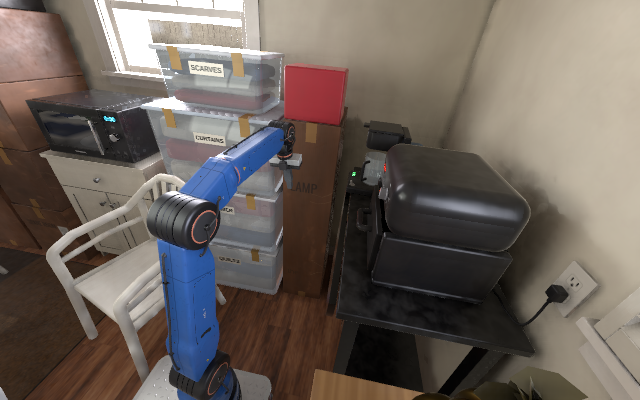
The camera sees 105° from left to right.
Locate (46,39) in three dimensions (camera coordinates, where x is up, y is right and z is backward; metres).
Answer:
(0.931, -1.587, -1.435)

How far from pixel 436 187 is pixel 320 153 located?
694 millimetres

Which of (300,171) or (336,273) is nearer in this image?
(336,273)

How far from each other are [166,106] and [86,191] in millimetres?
940

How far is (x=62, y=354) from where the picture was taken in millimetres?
1349

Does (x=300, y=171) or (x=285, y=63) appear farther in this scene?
(x=285, y=63)

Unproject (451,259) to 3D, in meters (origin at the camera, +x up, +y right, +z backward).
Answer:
(-0.154, 0.341, -0.642)

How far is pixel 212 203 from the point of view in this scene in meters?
0.587

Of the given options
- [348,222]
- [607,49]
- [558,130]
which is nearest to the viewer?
[607,49]

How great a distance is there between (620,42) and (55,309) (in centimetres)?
273.8

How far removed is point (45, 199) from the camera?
1619 mm

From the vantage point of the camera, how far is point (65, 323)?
1487 millimetres

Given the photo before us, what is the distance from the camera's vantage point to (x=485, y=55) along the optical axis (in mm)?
1162

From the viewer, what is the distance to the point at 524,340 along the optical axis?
635 millimetres

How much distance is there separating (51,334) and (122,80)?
160.1 centimetres

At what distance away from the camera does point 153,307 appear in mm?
1151

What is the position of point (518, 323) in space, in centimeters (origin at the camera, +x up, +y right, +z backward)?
(-32.9, 52.8, -65.8)

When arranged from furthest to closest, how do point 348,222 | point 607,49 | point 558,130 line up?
point 348,222 → point 558,130 → point 607,49

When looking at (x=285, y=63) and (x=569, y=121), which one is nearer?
(x=569, y=121)

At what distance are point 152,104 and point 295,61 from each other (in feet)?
2.559

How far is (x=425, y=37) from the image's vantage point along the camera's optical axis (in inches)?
49.89

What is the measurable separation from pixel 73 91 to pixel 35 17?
38.9 centimetres

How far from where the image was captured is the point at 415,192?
22.72 inches
